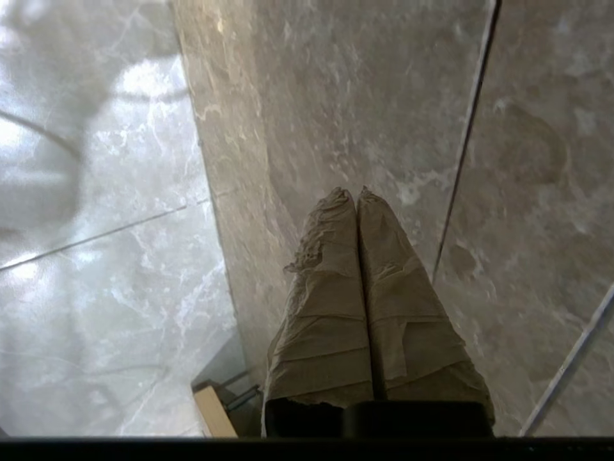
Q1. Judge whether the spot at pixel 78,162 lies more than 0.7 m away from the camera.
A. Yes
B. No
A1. B

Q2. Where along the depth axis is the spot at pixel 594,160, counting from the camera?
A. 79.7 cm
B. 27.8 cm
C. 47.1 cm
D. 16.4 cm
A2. D

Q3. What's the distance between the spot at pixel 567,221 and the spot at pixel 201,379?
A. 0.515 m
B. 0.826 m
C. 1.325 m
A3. B

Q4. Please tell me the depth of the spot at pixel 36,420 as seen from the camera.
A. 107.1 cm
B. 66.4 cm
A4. B

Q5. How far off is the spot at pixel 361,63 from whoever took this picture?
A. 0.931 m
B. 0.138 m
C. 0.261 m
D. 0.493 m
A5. C

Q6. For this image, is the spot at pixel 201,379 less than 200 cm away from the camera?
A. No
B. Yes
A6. B

